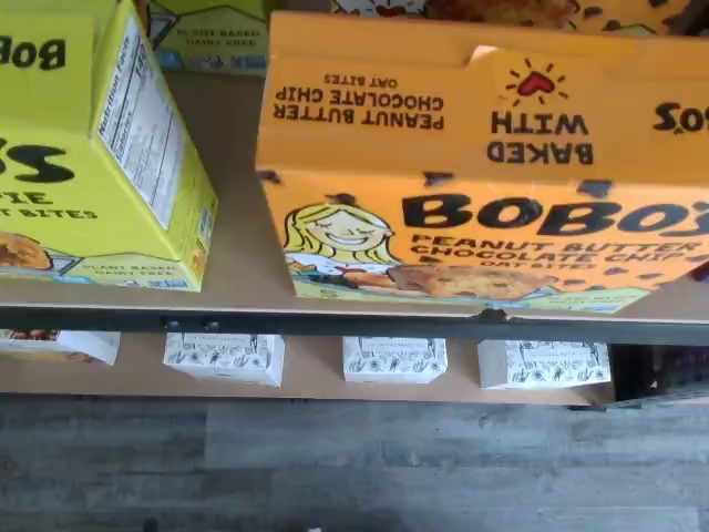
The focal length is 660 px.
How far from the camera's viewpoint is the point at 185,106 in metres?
0.338

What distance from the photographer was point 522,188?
18.1 cm

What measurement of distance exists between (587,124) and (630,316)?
0.547 ft

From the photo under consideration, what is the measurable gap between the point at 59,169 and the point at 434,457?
2.908 ft

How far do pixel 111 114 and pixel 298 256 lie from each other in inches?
3.50

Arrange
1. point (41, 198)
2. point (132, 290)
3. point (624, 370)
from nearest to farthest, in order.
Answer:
1. point (41, 198)
2. point (132, 290)
3. point (624, 370)

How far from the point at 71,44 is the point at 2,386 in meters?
0.907

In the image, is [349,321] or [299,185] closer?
[299,185]

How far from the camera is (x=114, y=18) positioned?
7.45 inches

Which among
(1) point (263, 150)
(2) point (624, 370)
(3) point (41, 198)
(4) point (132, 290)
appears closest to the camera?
(1) point (263, 150)

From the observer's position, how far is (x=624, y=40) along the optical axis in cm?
19.2

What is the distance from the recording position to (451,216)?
7.81 inches

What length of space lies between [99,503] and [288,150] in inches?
37.70

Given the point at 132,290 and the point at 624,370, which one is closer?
the point at 132,290

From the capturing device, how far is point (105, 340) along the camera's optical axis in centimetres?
90.5

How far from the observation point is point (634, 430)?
1.023 m

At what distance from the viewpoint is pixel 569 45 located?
19.0 centimetres

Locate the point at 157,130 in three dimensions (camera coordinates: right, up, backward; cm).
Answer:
(-7.0, 5.0, -22.9)

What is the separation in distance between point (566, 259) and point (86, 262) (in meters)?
0.191

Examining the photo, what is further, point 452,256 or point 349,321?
point 349,321

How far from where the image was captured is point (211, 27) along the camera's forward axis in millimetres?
308

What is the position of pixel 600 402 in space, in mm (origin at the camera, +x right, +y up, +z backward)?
(337, -177, -953)

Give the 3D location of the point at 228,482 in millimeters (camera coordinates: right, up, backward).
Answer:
(-200, -303, -994)
